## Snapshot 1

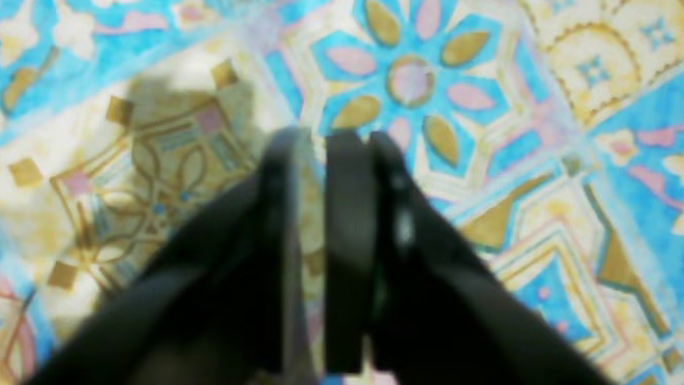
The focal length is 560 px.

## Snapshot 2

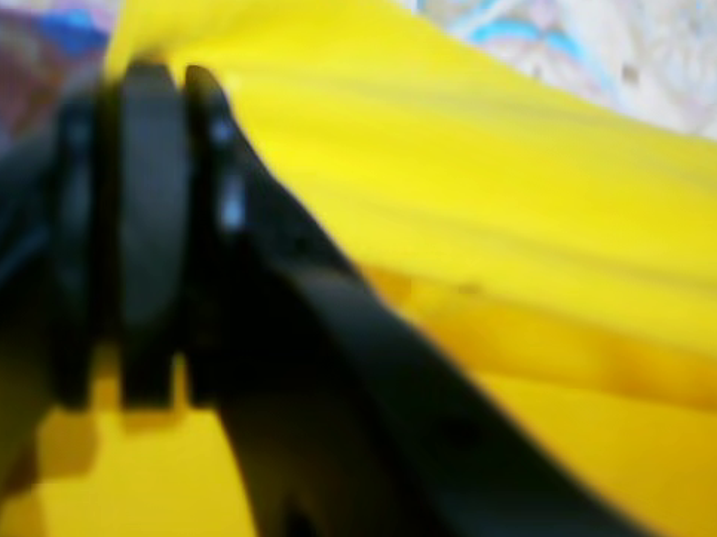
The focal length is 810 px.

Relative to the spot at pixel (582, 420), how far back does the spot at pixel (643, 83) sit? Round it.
Around 6 cm.
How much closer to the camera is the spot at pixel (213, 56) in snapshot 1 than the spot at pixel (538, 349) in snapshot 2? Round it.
3 cm.
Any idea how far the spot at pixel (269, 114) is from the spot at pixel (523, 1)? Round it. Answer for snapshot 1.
Around 10 cm.
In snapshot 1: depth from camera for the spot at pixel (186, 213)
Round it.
Around 18 cm.
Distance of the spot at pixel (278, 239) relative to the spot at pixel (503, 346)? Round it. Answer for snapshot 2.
Around 13 cm.
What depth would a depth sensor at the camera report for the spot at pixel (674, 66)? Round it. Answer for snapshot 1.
Around 20 cm.
